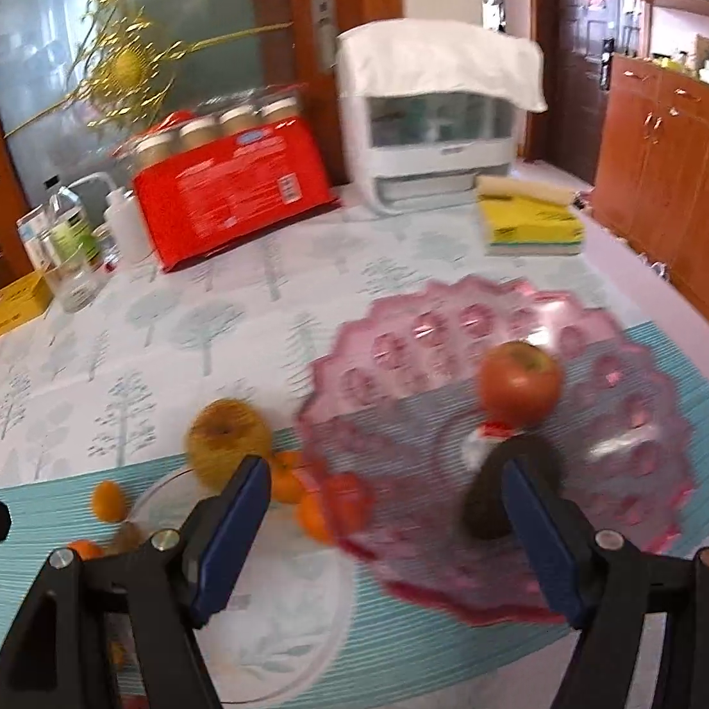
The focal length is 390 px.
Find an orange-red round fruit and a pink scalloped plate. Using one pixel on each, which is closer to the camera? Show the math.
Orange-red round fruit: pixel (518, 375), depth ≈ 27.1 cm
Pink scalloped plate: pixel (390, 413), depth ≈ 30.1 cm
Depths: 27.1 < 30.1
Answer: orange-red round fruit
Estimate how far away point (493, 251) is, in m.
0.485
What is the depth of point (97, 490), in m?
0.248
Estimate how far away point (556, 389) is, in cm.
27.1
